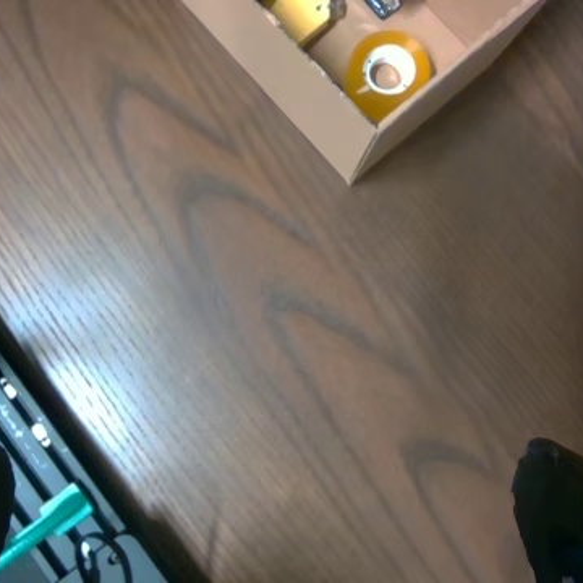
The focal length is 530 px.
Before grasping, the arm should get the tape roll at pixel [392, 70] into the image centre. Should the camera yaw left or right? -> right
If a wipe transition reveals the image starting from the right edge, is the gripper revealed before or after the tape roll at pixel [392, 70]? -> after
